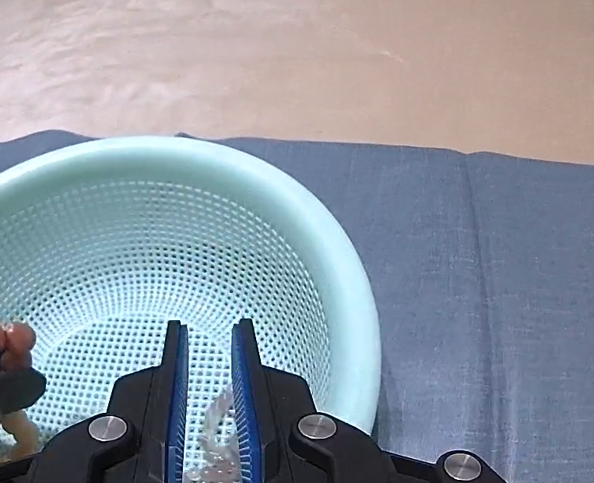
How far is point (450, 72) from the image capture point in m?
0.357

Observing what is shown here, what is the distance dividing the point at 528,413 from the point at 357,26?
0.376 metres

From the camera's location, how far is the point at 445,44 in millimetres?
391

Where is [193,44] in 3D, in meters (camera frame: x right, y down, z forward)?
(-0.098, -0.196, 0.440)

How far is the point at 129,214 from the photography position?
218 mm

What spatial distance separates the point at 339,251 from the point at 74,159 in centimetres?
13.1

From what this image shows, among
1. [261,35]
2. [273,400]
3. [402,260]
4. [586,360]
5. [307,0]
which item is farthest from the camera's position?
[307,0]

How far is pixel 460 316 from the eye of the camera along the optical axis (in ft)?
0.708

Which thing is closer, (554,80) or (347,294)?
(347,294)

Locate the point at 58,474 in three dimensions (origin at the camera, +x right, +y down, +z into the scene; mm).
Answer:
(-35, 37, 62)

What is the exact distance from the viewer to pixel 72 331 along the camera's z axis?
22.5 cm

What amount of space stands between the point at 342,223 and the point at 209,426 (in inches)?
5.03

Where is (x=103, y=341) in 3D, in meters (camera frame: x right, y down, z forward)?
(-0.095, 0.051, 0.222)

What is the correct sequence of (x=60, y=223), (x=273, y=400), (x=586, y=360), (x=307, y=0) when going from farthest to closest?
1. (x=307, y=0)
2. (x=60, y=223)
3. (x=586, y=360)
4. (x=273, y=400)

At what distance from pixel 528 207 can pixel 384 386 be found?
135 mm

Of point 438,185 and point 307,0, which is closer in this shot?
point 438,185

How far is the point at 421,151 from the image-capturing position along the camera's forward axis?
29.5 centimetres

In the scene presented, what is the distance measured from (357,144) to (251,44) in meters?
0.190

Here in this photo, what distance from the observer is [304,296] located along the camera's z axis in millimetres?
175

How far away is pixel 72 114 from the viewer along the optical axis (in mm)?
374

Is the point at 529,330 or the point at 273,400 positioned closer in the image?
the point at 273,400

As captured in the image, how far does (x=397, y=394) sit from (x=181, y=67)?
34.2 cm

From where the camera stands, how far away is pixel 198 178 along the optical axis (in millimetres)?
200
